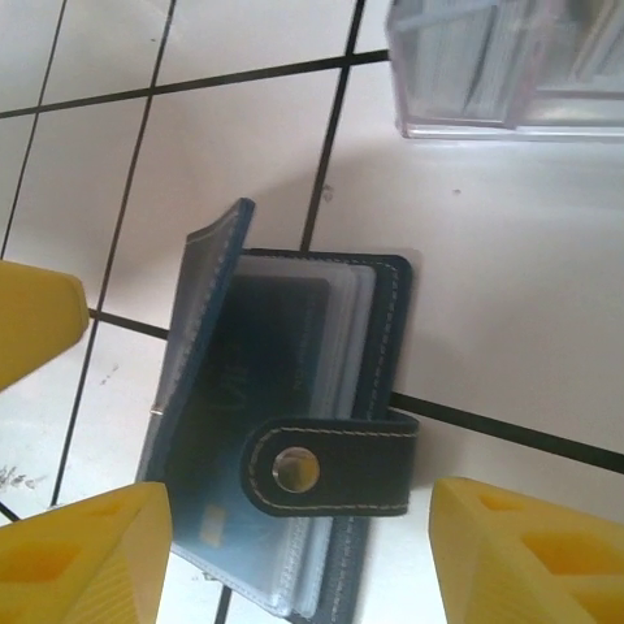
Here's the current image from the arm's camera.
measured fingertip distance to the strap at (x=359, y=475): 0.8 in
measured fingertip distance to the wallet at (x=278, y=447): 0.6 in
